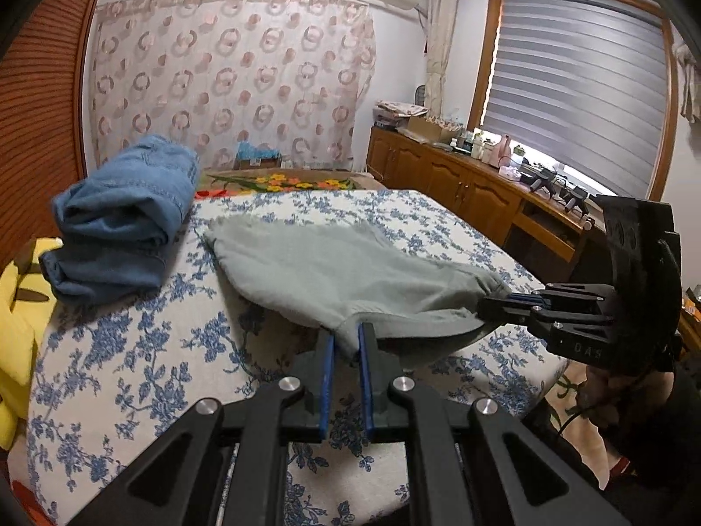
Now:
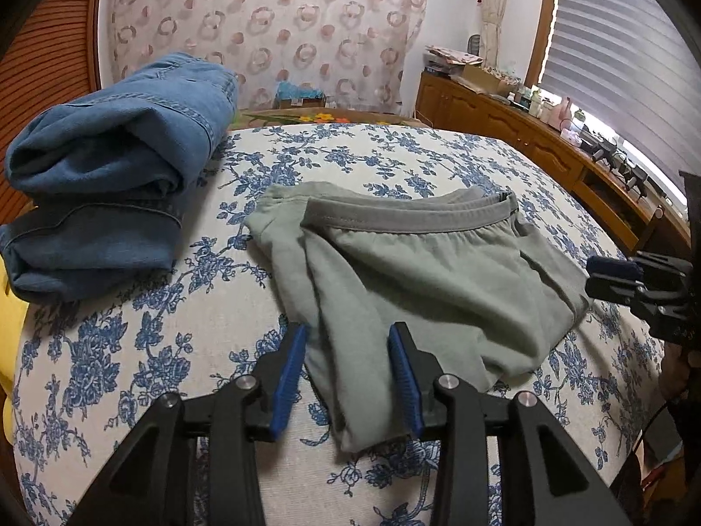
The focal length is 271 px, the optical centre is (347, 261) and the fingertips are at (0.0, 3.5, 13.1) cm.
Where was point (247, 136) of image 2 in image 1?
[205, 206]
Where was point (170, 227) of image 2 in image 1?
[159, 265]
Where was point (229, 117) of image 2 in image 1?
[192, 194]
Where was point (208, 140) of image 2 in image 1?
[180, 214]
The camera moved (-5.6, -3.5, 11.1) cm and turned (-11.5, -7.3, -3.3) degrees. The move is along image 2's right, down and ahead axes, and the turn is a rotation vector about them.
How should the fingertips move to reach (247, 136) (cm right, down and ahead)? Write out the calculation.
Match in image 1: (205, 206)
Lens distortion: too large to triangulate
Depth by eye ≈ 28.1 cm
Right of the camera ≈ -11.9 cm
Down from the camera ≈ -14.8 cm
Offset = (right, down, depth) − fingertips = (-11.9, -14.8, 28.1) − (0.0, 3.5, 13.1) = (-11.9, -18.3, 15.0) cm
Between the fingers? no
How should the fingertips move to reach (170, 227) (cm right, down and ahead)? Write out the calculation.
Match in image 1: (159, 265)
Lens distortion: too large to triangulate
Depth by eye ≈ 14.1 cm
Right of the camera ≈ -11.1 cm
Down from the camera ≈ -2.1 cm
Offset = (right, down, depth) − fingertips = (-11.1, -2.1, 14.1) − (0.0, 3.5, 13.1) = (-11.1, -5.6, 1.0) cm
Between the fingers? no
